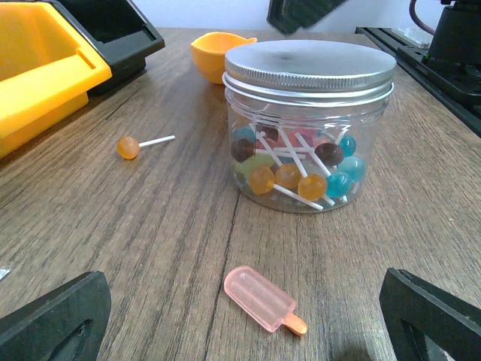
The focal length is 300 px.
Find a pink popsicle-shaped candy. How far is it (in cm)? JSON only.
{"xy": [259, 297], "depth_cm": 11.0}
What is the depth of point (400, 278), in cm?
8.5
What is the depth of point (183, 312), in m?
0.11
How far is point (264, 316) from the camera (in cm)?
10.5
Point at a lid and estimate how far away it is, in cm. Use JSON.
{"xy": [299, 71], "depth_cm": 11.6}
